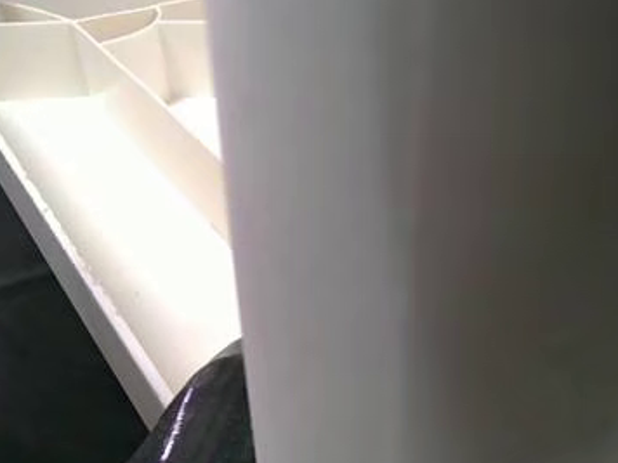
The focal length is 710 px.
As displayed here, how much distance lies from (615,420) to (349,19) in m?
0.034

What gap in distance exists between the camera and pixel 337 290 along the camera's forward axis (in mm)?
52

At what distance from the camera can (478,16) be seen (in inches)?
1.57

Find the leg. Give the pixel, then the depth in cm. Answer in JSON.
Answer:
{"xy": [521, 222], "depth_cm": 4.4}

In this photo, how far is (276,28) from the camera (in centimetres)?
4.7

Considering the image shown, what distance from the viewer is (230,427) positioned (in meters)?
0.064

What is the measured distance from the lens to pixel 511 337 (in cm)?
4.8

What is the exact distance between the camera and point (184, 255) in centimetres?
24.5

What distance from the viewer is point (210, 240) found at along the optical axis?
25.5 cm

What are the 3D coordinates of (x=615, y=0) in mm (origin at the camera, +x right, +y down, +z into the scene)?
(17, -13, 38)

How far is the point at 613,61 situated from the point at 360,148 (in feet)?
0.053

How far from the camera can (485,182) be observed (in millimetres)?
43

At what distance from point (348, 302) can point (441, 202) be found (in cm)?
1.1

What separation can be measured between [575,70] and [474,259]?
13 mm

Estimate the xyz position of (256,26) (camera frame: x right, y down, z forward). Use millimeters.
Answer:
(-3, -14, 48)
